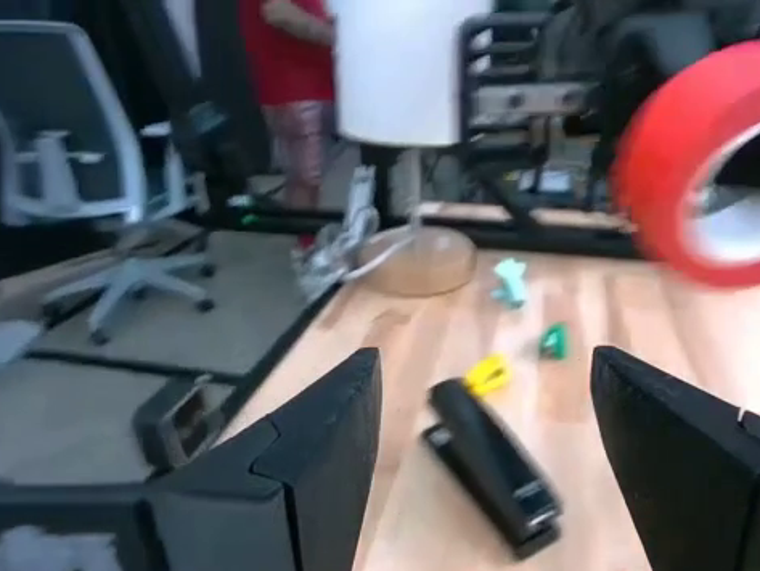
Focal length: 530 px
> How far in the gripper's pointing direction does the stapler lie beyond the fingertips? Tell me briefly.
0.160 m in the pointing direction.
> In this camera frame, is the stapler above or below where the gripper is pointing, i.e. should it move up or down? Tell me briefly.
Move the hand down.
